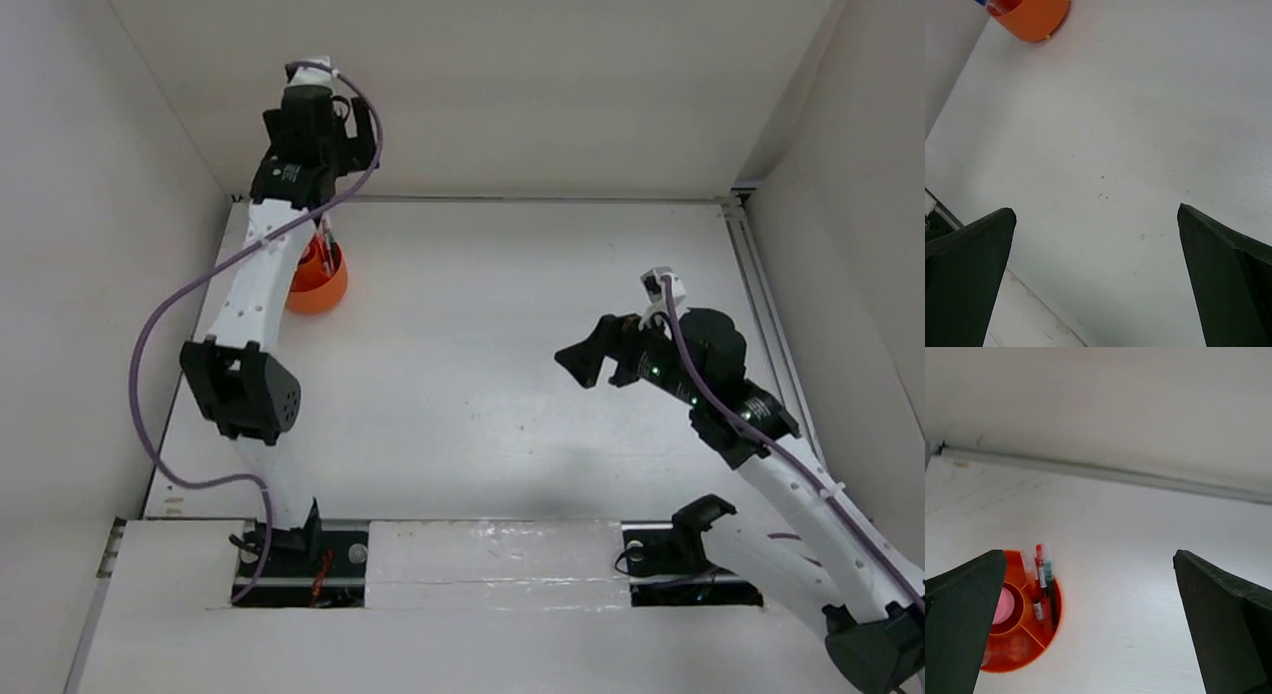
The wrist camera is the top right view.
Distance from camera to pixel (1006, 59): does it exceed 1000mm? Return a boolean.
False
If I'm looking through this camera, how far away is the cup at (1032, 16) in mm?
Approx. 519mm
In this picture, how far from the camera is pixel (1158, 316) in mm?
Approx. 337mm
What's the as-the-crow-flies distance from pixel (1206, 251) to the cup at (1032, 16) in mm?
Approx. 543mm
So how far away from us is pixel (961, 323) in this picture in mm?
Approx. 96mm
